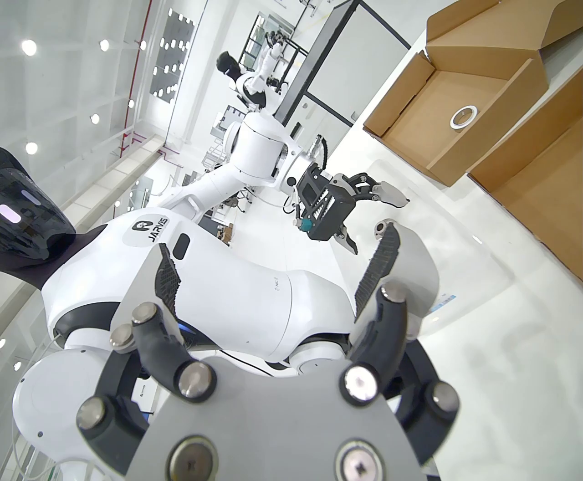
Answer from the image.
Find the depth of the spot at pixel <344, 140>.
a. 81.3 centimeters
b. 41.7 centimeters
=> a.
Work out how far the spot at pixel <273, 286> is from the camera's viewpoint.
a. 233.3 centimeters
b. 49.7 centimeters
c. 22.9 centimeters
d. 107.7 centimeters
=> b.
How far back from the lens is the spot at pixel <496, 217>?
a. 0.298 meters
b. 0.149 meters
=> a.
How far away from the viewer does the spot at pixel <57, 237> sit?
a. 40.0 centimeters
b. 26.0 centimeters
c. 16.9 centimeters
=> a.
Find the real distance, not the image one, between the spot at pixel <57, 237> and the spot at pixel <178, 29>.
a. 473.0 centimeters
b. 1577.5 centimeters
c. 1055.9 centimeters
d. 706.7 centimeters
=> d.
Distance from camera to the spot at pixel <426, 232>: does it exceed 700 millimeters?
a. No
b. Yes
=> a.
